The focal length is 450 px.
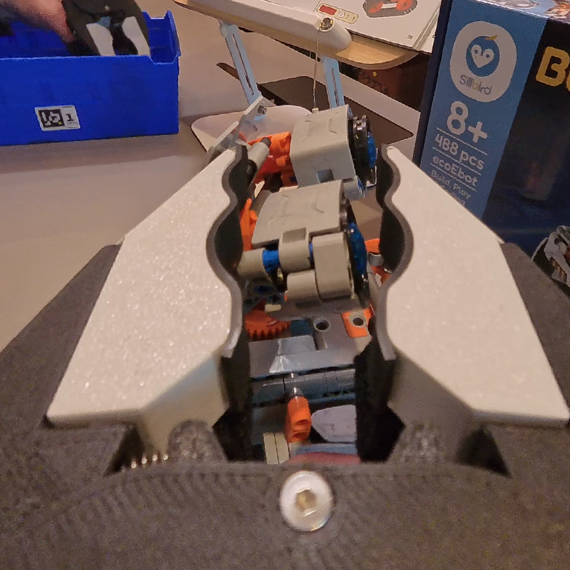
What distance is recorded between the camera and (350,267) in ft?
0.42

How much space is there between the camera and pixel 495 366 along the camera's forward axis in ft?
0.23

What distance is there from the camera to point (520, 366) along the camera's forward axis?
71mm

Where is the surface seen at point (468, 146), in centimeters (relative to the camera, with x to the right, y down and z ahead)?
(11.8, -8.9, 26.5)

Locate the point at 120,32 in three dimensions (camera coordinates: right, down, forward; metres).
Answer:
(-0.206, -0.320, 0.523)

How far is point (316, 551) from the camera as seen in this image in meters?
0.05

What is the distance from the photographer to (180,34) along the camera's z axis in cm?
84.6

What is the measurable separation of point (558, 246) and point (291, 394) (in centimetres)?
18.0

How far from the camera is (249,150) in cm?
14.5

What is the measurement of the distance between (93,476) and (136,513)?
1.0cm

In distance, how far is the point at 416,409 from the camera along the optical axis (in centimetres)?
7.5

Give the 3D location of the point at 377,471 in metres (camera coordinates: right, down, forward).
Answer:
(0.011, 0.021, 0.057)

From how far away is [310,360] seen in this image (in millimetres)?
184

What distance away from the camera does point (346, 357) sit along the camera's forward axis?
0.605ft

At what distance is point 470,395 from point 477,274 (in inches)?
1.02
